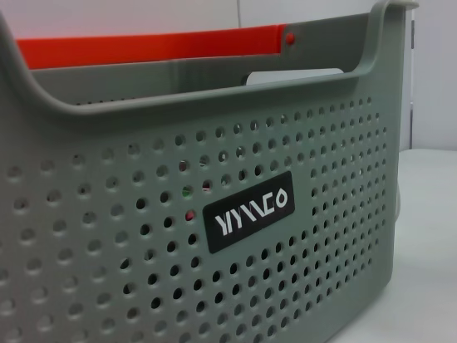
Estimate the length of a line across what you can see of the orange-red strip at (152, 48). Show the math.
Actual span ≈ 2.3 cm
Edge pixels: (151, 35), (153, 61)
Span in the image = √((153 - 151)² + (61 - 35)²) = 26 px
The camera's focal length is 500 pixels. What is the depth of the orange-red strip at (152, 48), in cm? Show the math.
Distance from the camera = focal length × actual span / span in the image = 500 × 2.3 / 26 = 44.2 cm
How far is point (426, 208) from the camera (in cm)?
55.0
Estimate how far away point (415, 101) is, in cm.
84.9
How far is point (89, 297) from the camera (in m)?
0.18
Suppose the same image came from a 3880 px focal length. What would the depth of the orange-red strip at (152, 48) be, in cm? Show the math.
Distance from the camera = focal length × actual span / span in the image = 3880 × 2.3 / 26 = 343.2 cm
